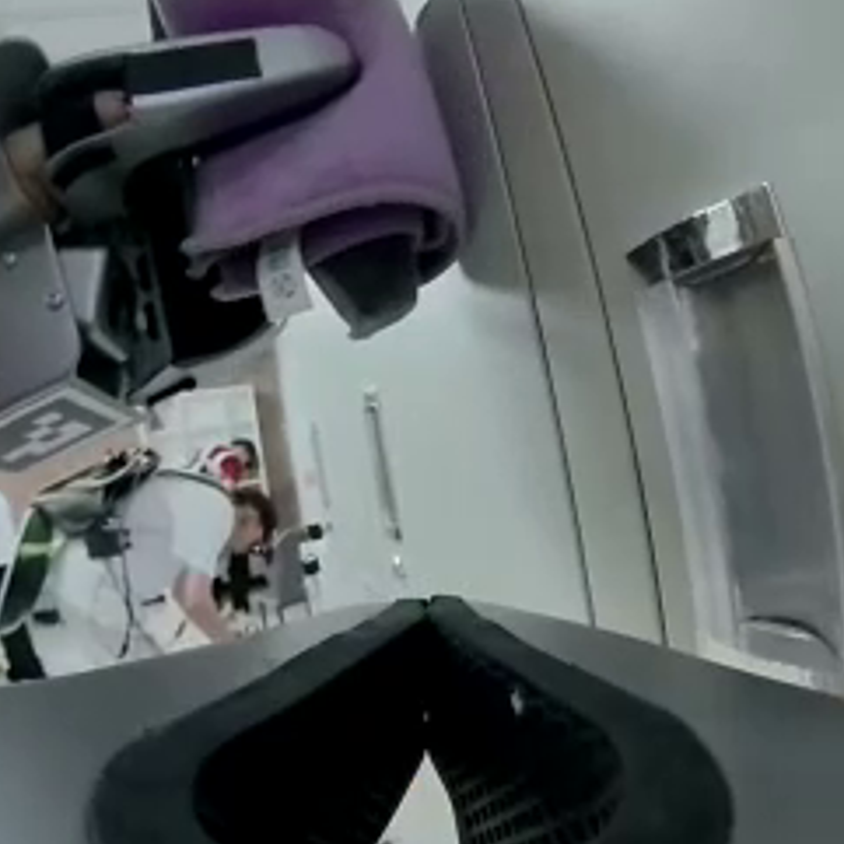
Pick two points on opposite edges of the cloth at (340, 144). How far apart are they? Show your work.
Real size ≈ 8.1 cm
Opposite edges: (202, 164), (441, 130)
Apparent size = √((441 − 202)² + (164 − 130)²) = 241 px
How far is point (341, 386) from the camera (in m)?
0.46
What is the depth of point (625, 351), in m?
0.13
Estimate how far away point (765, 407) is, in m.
0.09
